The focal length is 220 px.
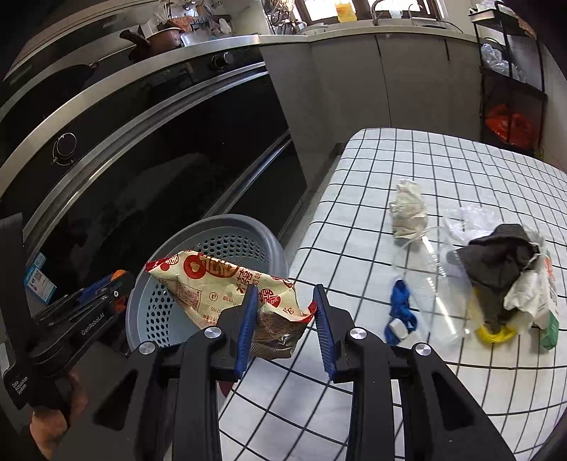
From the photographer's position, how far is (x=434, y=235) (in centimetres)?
22.4

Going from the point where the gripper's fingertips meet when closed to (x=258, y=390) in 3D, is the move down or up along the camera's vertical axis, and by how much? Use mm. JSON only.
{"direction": "down", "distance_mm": 105}

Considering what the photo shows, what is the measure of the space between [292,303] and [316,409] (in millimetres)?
119

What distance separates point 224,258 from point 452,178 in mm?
442

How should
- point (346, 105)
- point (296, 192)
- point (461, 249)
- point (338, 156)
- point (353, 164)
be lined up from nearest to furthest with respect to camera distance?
point (461, 249) < point (353, 164) < point (296, 192) < point (346, 105) < point (338, 156)

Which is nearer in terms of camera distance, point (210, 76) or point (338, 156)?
point (210, 76)

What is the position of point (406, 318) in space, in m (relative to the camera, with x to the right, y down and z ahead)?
(0.105, 0.066, 0.159)

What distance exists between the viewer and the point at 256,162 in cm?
65.0

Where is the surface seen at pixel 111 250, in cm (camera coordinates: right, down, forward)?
(-33.5, 1.6, 32.3)

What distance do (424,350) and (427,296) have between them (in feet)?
0.51

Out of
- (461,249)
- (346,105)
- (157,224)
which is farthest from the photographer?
(346,105)

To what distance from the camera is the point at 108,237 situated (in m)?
0.32

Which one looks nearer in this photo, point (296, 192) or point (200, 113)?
point (200, 113)

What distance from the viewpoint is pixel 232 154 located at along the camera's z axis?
559 mm

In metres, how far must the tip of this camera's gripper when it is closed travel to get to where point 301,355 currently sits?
0.09

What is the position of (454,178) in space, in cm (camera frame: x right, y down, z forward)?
(28.8, -10.8, 27.6)

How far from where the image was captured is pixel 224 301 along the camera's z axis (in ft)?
0.42

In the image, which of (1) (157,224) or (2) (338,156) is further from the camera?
(2) (338,156)

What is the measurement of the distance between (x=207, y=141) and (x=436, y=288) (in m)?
0.54

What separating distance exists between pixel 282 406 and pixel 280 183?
28.46 inches

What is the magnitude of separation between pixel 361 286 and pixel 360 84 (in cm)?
113.0

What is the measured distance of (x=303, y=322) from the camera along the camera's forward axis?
4.11 inches

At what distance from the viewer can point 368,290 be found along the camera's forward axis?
0.21m

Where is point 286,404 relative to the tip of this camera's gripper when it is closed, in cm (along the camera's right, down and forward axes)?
(0.1, 11.0, 2.7)

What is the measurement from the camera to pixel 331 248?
26.3 centimetres

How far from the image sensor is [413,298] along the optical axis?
187mm

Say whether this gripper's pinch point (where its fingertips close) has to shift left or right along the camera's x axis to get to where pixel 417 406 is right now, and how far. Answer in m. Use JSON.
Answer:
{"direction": "right", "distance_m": 0.040}
